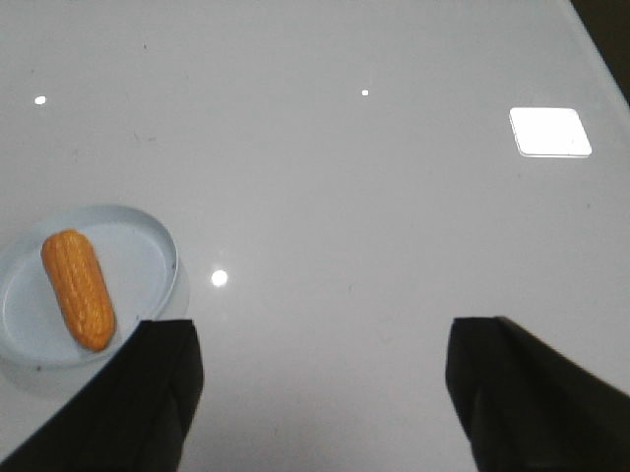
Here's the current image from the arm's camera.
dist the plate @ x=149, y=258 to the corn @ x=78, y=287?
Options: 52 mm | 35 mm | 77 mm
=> 77 mm
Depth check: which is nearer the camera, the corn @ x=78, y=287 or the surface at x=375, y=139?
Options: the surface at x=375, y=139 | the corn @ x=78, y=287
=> the corn @ x=78, y=287
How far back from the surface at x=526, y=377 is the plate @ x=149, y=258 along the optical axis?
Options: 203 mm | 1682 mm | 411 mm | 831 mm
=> 411 mm
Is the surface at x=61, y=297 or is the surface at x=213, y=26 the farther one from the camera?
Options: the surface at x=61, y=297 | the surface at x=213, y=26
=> the surface at x=213, y=26
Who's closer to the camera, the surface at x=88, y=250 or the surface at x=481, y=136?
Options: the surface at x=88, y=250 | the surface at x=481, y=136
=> the surface at x=88, y=250
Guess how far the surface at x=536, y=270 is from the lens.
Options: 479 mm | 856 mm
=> 479 mm
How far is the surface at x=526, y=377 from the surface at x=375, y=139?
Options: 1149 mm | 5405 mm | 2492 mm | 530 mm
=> 530 mm
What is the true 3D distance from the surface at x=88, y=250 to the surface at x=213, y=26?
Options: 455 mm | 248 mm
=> 455 mm
